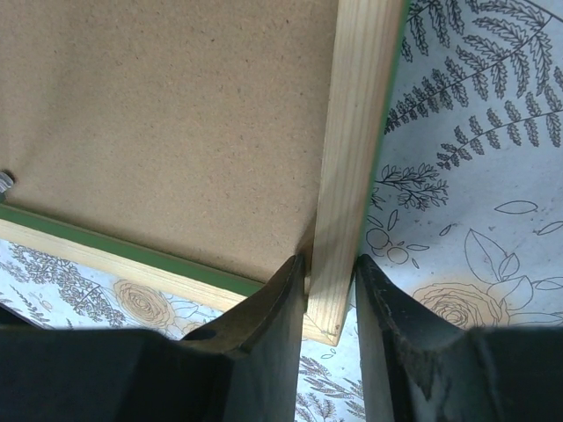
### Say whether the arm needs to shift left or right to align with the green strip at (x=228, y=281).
left

